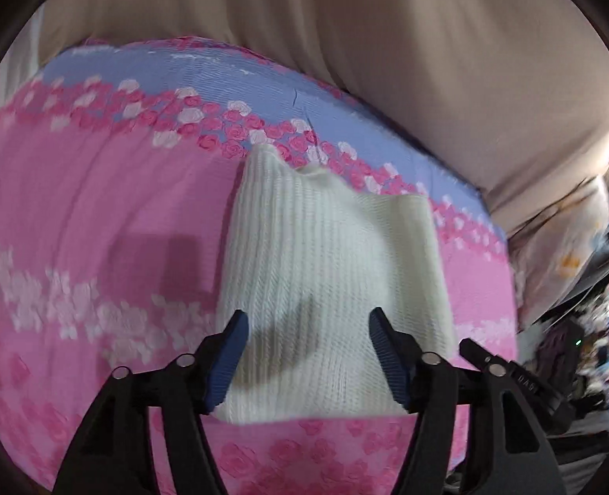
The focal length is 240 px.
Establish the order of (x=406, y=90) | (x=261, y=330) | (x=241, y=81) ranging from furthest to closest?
(x=406, y=90) → (x=241, y=81) → (x=261, y=330)

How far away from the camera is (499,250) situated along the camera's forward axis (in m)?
0.586

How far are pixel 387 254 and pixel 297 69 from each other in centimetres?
46.4

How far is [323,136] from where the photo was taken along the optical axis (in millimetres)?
355

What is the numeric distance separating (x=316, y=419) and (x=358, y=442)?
0.225ft

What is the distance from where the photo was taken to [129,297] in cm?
15.8

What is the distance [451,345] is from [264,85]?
468mm

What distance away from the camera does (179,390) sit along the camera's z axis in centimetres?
6.0

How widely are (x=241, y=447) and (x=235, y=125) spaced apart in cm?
36.2

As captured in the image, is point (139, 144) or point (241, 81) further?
point (241, 81)

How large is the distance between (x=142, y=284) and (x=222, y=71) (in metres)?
0.359

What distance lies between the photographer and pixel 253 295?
16.8 centimetres

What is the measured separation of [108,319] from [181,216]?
0.387 ft

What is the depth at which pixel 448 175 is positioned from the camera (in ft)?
1.787

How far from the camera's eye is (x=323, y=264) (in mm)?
194

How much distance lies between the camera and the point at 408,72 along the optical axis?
1.103ft

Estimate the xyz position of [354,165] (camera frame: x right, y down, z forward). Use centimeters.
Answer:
(8.0, -13.2, 36.4)

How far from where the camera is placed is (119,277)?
15.9 cm

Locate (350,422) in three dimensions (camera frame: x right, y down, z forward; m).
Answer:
(0.049, 0.185, 0.203)

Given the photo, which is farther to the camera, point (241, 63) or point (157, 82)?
point (241, 63)

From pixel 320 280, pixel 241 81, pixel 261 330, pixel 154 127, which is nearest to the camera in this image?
pixel 261 330

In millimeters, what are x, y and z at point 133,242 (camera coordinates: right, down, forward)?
(-153, -5, 176)

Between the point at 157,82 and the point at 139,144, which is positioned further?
the point at 157,82
